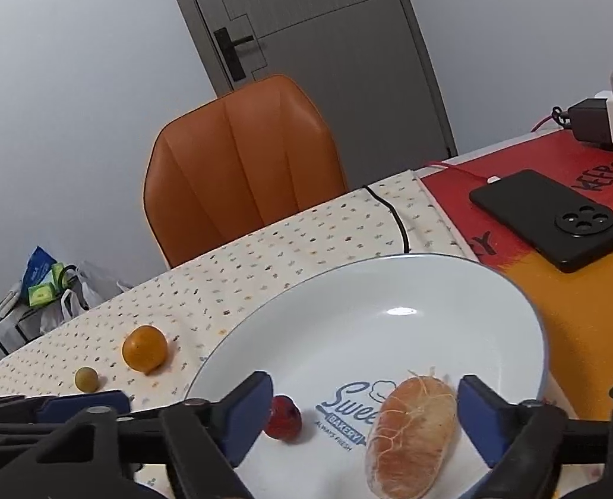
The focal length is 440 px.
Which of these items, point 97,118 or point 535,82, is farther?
point 97,118

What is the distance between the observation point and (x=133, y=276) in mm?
2106

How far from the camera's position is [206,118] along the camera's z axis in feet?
3.438

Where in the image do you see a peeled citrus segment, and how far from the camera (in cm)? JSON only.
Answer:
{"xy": [411, 439], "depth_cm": 19.1}

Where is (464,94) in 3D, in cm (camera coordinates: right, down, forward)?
(58.8, -60.4, 155.0)

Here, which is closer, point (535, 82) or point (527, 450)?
point (527, 450)

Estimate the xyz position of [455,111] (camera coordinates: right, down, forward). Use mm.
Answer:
(612, -590, 1730)

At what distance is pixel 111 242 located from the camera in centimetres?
203.2

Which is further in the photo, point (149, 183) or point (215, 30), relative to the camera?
point (215, 30)

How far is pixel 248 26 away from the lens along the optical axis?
1.684 metres

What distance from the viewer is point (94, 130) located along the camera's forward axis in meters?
1.816

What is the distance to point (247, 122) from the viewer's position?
1011 millimetres

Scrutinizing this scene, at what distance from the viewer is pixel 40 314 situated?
197.1 centimetres

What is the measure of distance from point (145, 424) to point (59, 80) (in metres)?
2.121

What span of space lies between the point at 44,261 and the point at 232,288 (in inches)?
77.55

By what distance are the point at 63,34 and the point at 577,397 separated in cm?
217.4

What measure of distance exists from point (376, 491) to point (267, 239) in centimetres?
38.5

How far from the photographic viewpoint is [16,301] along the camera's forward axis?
190.7 centimetres
